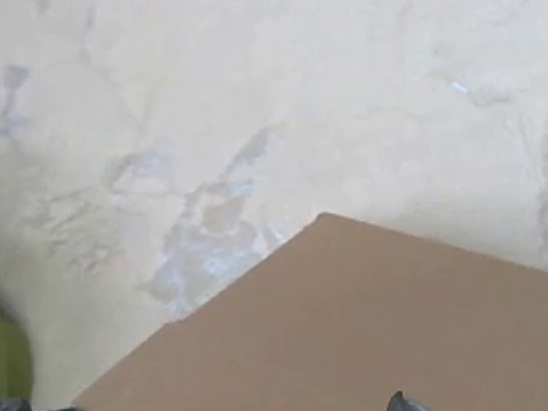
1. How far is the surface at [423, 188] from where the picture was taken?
About 37.5 centimeters from the camera.
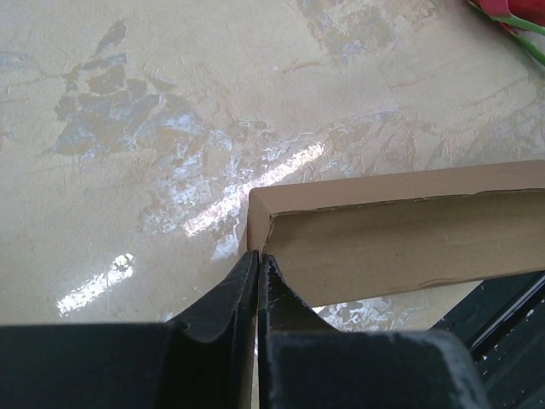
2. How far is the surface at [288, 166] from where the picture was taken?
About 26.1 centimeters from the camera.
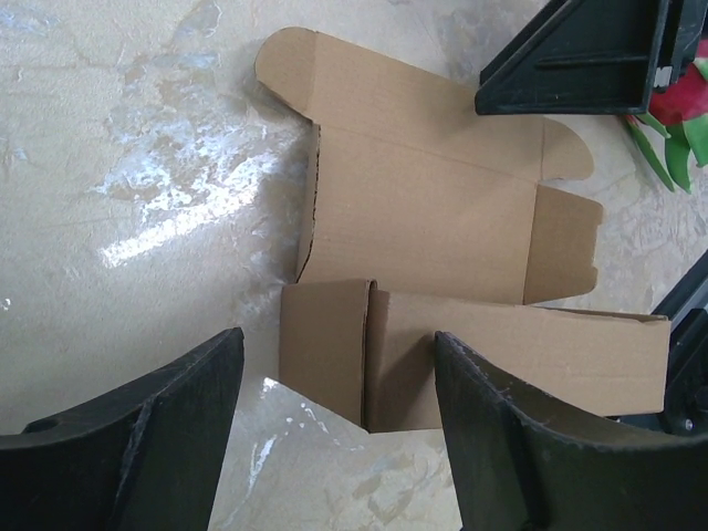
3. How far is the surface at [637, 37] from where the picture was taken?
About 19.5 centimeters from the camera.
